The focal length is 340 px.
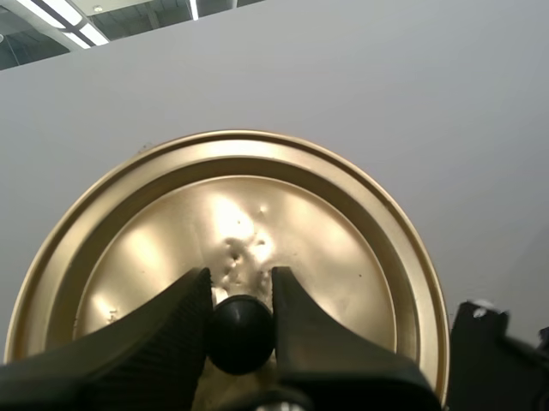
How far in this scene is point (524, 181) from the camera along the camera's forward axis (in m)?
0.446

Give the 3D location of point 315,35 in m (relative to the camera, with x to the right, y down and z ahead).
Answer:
(0.038, -0.185, 0.363)

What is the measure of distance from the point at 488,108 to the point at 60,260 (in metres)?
0.470

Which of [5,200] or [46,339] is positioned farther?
[5,200]

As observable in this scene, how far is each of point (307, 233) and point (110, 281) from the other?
0.317 ft

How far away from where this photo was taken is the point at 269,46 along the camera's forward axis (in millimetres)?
357

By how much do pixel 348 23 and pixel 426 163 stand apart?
19.0cm

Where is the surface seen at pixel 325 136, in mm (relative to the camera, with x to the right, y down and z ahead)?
(52, -78, 384)

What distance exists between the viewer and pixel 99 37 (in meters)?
2.509

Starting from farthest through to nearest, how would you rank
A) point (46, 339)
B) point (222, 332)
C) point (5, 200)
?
point (5, 200), point (46, 339), point (222, 332)

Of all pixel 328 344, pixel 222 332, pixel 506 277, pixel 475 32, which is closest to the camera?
pixel 328 344

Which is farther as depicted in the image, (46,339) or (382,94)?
(382,94)

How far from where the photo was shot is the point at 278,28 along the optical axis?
0.355m

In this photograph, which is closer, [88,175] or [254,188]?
[254,188]

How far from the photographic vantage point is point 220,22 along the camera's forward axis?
0.344 meters

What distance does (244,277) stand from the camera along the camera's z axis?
0.155 m

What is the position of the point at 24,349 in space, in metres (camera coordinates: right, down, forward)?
(-0.108, 0.061, 0.139)

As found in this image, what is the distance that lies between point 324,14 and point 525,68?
0.872ft

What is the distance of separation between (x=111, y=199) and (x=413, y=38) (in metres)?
0.376

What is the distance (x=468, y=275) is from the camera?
45.8 cm

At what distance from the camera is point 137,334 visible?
0.242 ft

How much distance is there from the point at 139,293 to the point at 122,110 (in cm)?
25.5

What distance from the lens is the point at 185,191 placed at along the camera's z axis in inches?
6.60
